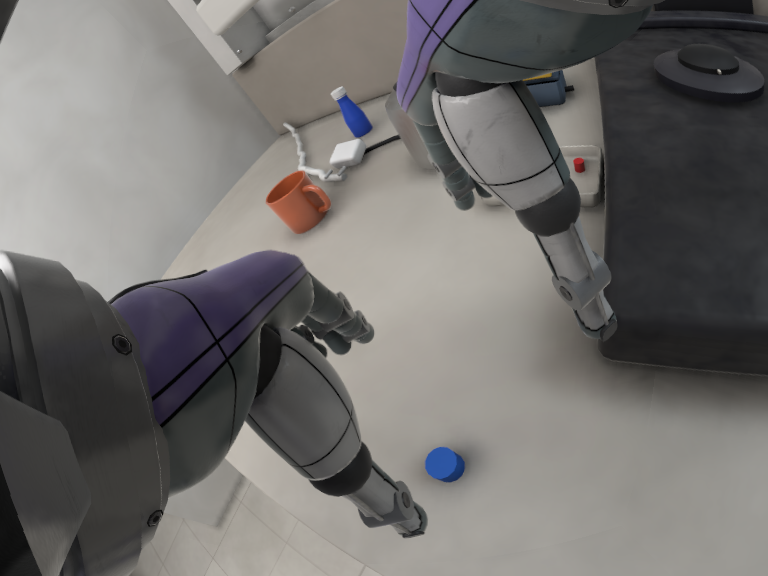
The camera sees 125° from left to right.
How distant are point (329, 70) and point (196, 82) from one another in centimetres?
64.0

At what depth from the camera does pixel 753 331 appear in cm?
13.2

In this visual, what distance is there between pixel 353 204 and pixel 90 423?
586 mm

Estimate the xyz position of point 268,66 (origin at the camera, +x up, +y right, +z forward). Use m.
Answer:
(0.751, -0.392, 0.983)

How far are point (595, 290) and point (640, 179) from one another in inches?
8.71

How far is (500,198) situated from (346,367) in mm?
308

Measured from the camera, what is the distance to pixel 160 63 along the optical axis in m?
0.971

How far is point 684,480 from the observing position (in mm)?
153

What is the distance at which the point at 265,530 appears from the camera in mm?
1168

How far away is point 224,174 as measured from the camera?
1282 millimetres

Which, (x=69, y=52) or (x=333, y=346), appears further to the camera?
(x=69, y=52)

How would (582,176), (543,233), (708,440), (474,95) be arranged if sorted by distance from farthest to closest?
(582,176)
(708,440)
(543,233)
(474,95)

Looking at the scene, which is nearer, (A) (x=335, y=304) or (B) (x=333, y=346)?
(A) (x=335, y=304)

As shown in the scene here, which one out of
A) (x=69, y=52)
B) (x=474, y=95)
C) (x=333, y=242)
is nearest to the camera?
(x=474, y=95)

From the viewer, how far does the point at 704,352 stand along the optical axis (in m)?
0.165

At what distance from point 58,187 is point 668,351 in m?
1.447

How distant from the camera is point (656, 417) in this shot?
0.632ft

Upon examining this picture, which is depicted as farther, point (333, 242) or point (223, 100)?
point (223, 100)

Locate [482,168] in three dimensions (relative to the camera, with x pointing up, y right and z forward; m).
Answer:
(0.034, 0.028, 0.093)

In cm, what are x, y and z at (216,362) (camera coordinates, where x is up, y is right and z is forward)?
(-1.5, -3.3, 6.4)

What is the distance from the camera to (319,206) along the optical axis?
60.2 cm

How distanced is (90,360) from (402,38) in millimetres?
979

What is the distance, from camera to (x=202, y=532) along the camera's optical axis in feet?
4.206
